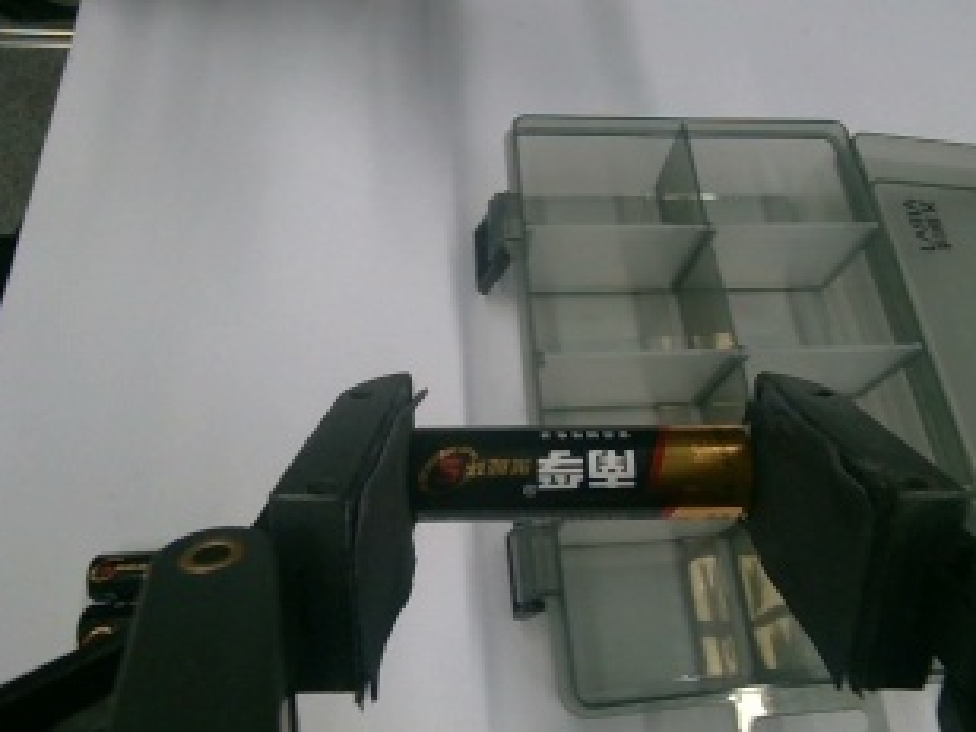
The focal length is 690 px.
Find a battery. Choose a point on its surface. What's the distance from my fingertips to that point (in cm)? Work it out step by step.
Where the fingertips would meet: at (576, 420), depth ≈ 11.2 cm
Battery: at (594, 470), depth ≈ 8.5 cm
Ahead = object depth - fingertip depth = 8.5 - 11.2 = -2.7 cm
Right of the fingertips ≈ 0.0 cm
Down from the fingertips ≈ 0.5 cm
Total distance = sqrt(ahead^2 + right^2 + down^2) = sqrt((-2.7)^2 + 0.0^2 + 0.5^2) = 2.7 cm
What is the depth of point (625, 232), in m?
0.235
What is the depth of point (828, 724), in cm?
17.7
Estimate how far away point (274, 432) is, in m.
0.236
